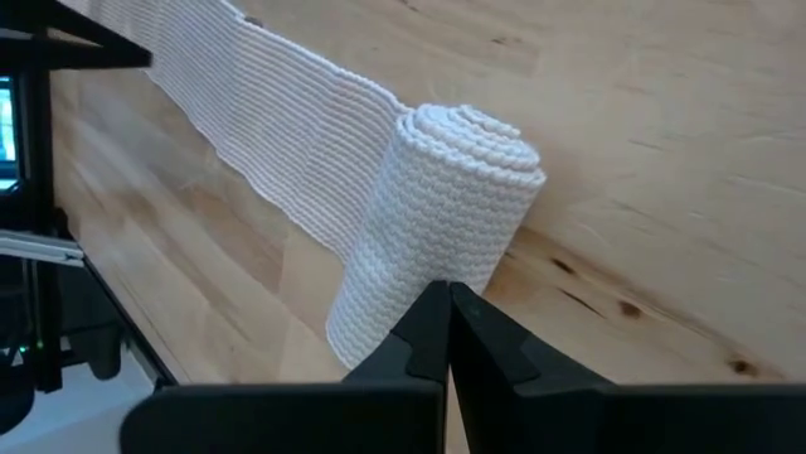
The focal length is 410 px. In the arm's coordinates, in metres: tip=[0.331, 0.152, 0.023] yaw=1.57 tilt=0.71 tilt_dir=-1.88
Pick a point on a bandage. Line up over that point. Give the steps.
Bandage: at (435, 215)
Going straight down, the gripper lands at: (506, 271)
Offset right in the image ≈ -0.006 m
Offset up in the image ≈ 0.022 m
Image right, in the arm's axes = (cos(yaw), sin(yaw)) = (cos(1.57), sin(1.57)) = (0.001, 1.000)
Image up, in the arm's axes = (-sin(yaw), cos(yaw)) = (-1.000, 0.001)
Move = offset right * image right + offset up * image up = -0.006 * (0.001, 1.000) + 0.022 * (-1.000, 0.001) = (-0.022, -0.006) m
Goal = tip + move = (0.331, 0.152) + (-0.022, -0.006) = (0.309, 0.146) m
Distance to move = sqrt((-0.022)^2 + (-0.006)^2) = 0.023 m
Lined up to begin with (within 0.02 m)? 0.023 >= 0.02, so no
